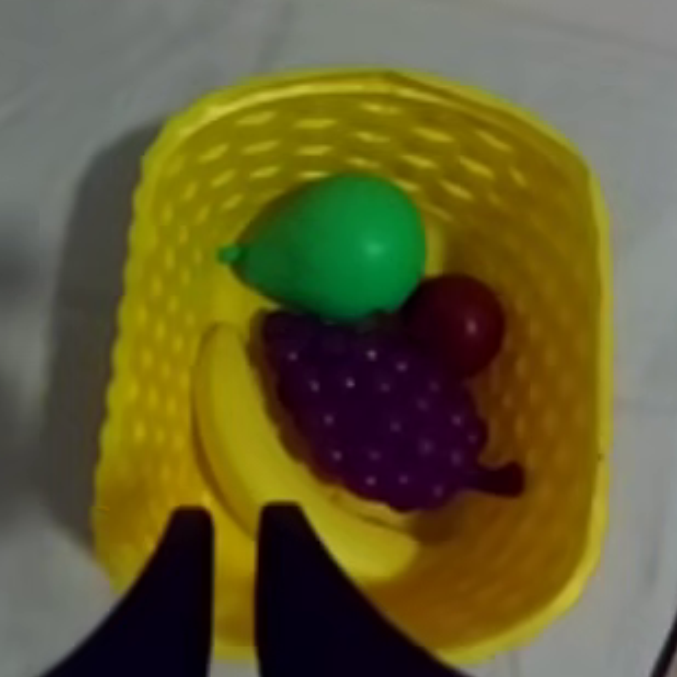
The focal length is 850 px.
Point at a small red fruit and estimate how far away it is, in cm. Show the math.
Position in the image: (463, 320)
Opposite edges: (423, 282), (493, 357)
Apparent size = √((493 − 423)² + (357 − 282)²) = 103 px
Physical size ≈ 4.8 cm
Distance = focal length × physical size ÷ apparent size = 850 × 4.8 ÷ 103 = 39.6 cm
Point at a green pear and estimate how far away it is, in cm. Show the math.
Position in the image: (338, 244)
Opposite edges: (283, 304), (399, 188)
Apparent size = √((399 − 283)² + (304 − 188)²) = 164 px
Physical size ≈ 7.7 cm
Distance = focal length × physical size ÷ apparent size = 850 × 7.7 ÷ 164 = 39.9 cm
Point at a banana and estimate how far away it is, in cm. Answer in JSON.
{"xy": [242, 434], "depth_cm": 38.0}
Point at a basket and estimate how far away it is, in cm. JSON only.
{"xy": [134, 314], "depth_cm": 32.5}
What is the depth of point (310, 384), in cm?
37.2
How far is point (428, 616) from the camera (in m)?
0.314
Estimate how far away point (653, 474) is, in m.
0.397
